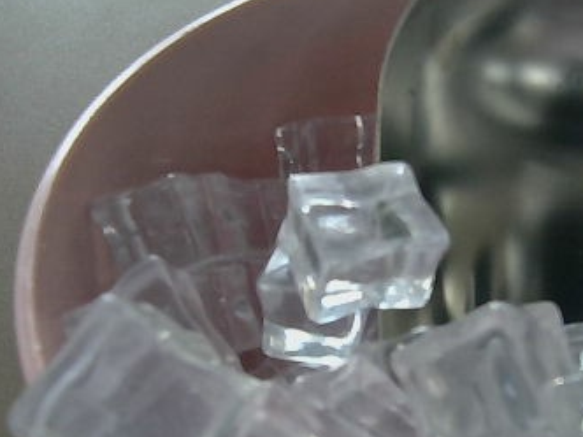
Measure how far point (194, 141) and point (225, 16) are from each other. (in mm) They're about 33 millimeters apart.
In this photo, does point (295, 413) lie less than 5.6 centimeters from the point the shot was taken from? Nope.
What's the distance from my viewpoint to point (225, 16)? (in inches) Roughly 8.6 inches from the viewpoint.
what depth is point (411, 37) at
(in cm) Around 19.6 centimeters.
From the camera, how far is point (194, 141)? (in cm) I'd say 22.1 centimeters.
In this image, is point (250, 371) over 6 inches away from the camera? Yep.
